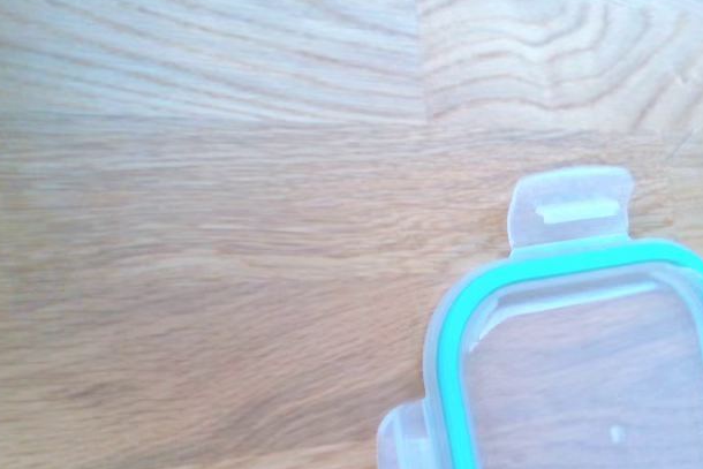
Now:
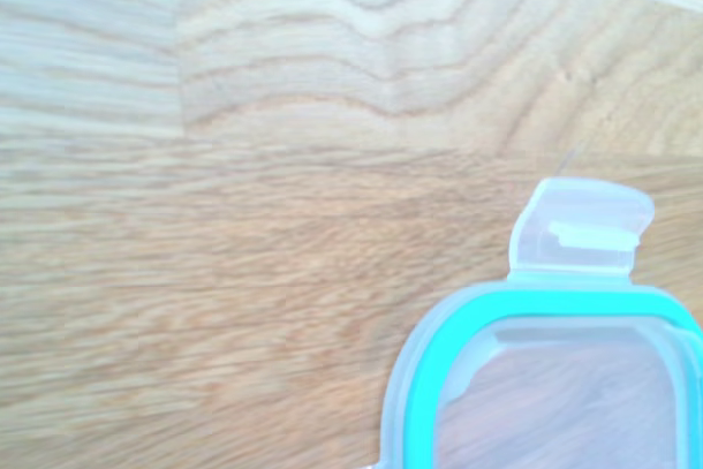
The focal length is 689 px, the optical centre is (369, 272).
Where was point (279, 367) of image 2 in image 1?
[483, 256]
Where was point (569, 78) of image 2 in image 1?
[685, 81]
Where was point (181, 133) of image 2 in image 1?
[426, 122]
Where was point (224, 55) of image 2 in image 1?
[448, 79]
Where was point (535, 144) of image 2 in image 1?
[659, 126]
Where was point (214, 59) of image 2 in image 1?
[443, 81]
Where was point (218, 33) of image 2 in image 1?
[444, 67]
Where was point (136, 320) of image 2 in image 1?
[405, 222]
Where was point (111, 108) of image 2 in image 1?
[391, 110]
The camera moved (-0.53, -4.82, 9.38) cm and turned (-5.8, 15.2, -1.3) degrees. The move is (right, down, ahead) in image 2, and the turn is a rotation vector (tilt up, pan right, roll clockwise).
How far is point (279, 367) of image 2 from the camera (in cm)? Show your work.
Same point in image 1: (483, 256)
Lens distortion: small
Corrected for the turn = (483, 256) rotated by (5.8, -15.2, 1.3) degrees = (300, 186)
Disparity in y = 186 - 367 = -181 px
Pixels from centre = 186 - 272 = -86 px
Depth = (focal length * move down - pixels from centre * move ahead) / disparity = (689 * (-4.82) - (-86) * 9.38) / (-181) = (-3320.98 - (-806.68)) / (-181) = -2514.3 / (-181) = 13.9 cm
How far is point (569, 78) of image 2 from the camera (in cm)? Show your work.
Same point in image 1: (685, 81)
Lens distortion: small
Corrected for the turn = (685, 81) rotated by (5.8, -15.2, 1.3) degrees = (494, 27)
Disparity in x = 494 - 569 = -75 px
Pixels from centre = 494 - 369 = 125 px
Depth = (focal length * move right - pixels from centre * move ahead) / disparity = (689 * (-0.53) - 125 * 9.38) / (-75) = (-365.17 - 1172.5) / (-75) = -1537.67 / (-75) = 20.5 cm
